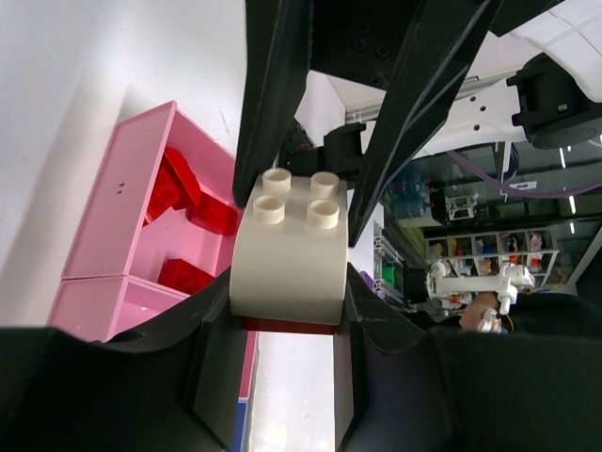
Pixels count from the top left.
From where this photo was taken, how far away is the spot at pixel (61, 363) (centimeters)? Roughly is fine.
4 cm or so.

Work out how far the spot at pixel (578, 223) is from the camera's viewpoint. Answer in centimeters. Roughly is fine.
It's about 429 cm away.

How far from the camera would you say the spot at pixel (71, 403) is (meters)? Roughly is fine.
0.04 m from the camera.

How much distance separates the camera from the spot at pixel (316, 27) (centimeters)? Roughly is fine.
Depth: 14 cm.

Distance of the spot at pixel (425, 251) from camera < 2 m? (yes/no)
no

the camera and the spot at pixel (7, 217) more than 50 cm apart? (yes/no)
no

